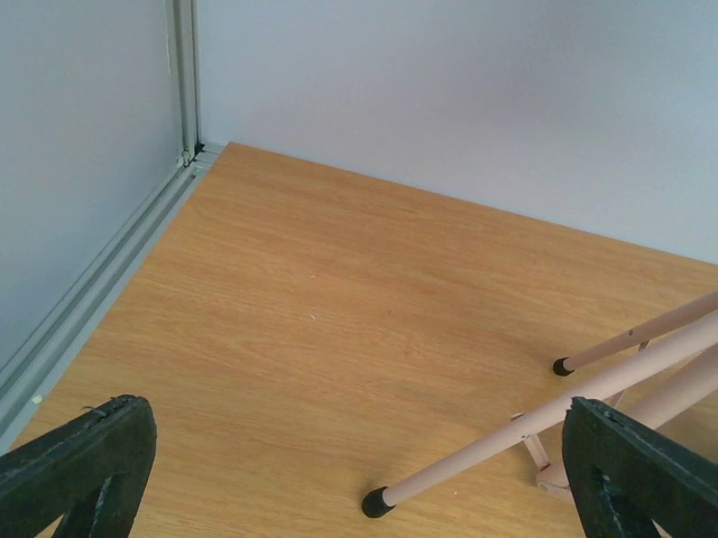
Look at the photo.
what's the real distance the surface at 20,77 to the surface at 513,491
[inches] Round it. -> 22in
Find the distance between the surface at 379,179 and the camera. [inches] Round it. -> 28in
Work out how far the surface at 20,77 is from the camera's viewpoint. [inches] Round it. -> 14in
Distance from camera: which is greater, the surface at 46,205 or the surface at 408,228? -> the surface at 408,228
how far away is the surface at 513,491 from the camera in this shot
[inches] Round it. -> 15in
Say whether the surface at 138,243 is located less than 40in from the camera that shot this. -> yes
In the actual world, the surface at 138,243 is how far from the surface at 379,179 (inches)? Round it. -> 14in
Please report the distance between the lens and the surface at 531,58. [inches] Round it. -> 22in
